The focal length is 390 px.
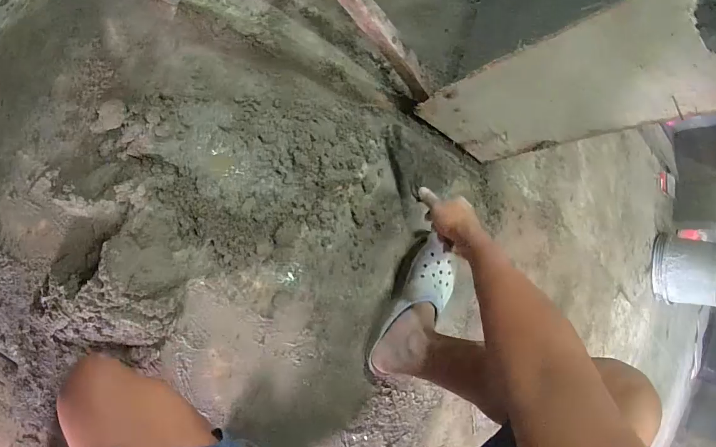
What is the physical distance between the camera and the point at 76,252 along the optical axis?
505mm

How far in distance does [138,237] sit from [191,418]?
0.921 feet

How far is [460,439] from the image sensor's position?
85.7 cm

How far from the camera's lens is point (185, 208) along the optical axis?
577 mm

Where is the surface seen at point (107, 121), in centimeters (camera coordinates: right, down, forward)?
(-41.4, -19.4, 54.2)

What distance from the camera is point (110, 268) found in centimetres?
46.4

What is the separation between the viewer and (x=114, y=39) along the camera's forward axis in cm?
57.0

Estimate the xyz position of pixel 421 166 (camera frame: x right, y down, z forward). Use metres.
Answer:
(0.127, -0.113, 0.749)

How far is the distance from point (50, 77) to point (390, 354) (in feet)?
2.73

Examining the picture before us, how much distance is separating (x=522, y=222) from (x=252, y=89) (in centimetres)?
73.1

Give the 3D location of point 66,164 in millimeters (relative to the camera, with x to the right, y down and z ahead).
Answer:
(-484, -124, 513)

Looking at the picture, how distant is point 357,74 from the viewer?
30.72 inches

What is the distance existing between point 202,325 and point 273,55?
0.53 m

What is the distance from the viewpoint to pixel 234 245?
61.7 cm

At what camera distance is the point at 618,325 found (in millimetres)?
1222

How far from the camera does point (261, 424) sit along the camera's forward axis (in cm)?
61.9

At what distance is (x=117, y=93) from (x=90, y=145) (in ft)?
0.35

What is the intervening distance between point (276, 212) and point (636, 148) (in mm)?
1636
